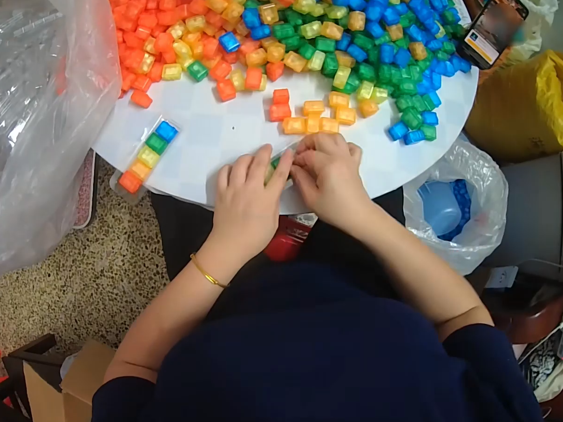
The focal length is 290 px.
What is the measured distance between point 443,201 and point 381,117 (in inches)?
20.30

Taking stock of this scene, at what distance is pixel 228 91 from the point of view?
355 mm

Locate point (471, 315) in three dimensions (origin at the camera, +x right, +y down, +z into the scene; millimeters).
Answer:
(227, 124, 266)

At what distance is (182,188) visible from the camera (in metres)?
0.355

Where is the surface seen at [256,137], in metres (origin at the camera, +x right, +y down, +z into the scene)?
(-0.032, -0.097, 0.369)

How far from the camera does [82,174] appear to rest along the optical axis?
0.435 m

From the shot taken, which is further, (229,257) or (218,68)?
(218,68)

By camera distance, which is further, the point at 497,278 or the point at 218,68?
the point at 497,278

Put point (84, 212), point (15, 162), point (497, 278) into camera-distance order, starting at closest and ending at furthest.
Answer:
point (15, 162), point (84, 212), point (497, 278)

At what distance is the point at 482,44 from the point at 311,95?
0.340 m

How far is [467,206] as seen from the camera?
0.828 m

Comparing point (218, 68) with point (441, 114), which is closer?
point (218, 68)

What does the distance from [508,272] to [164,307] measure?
101.9cm

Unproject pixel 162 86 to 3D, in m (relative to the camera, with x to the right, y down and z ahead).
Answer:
(-0.169, -0.179, 0.358)

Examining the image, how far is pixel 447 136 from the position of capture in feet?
1.290

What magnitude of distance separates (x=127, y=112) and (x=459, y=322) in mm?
513

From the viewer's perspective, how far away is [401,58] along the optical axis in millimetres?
342

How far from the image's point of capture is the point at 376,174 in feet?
1.275

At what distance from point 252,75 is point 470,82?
0.399 m

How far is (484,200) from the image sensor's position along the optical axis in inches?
24.41

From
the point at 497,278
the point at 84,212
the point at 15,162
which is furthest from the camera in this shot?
the point at 497,278

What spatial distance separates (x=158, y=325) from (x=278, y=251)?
0.321 metres

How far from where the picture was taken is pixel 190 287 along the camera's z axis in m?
0.295
